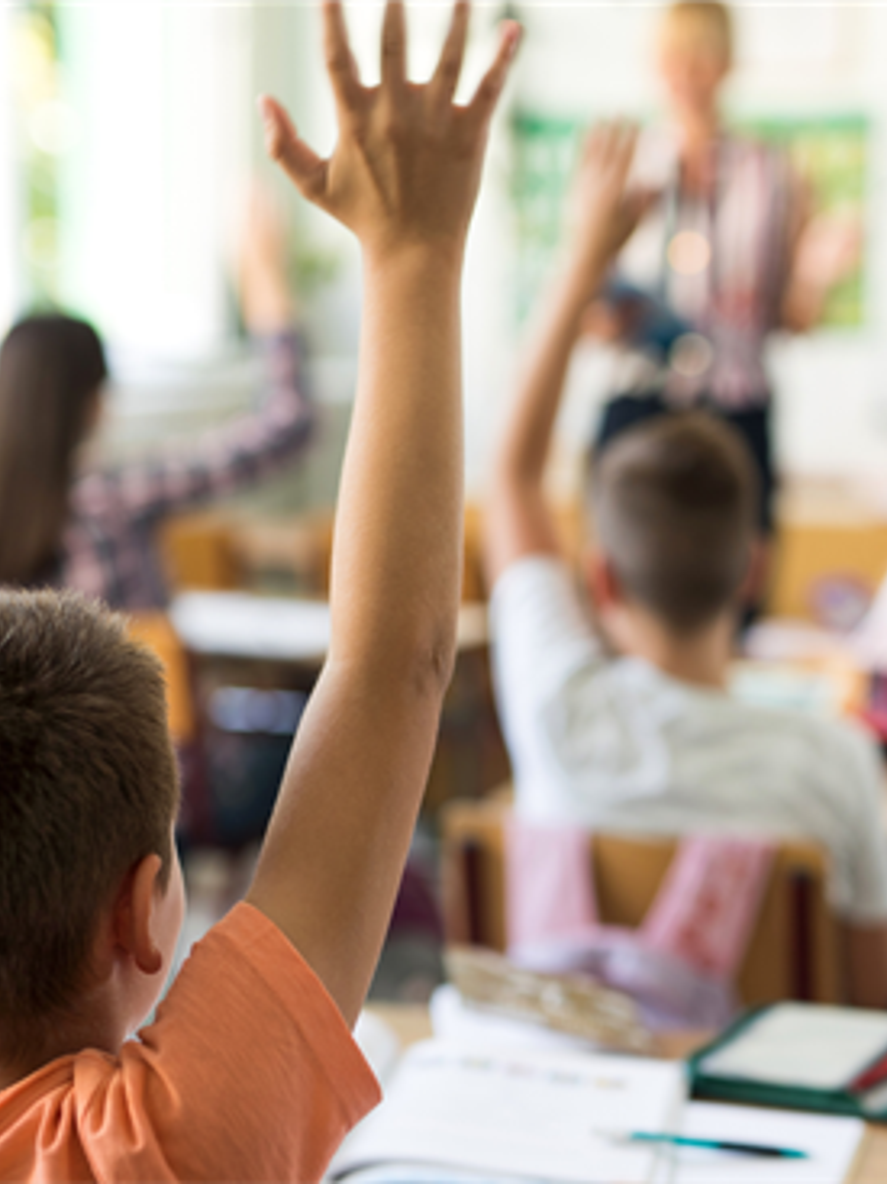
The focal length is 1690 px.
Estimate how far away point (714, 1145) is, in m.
1.18
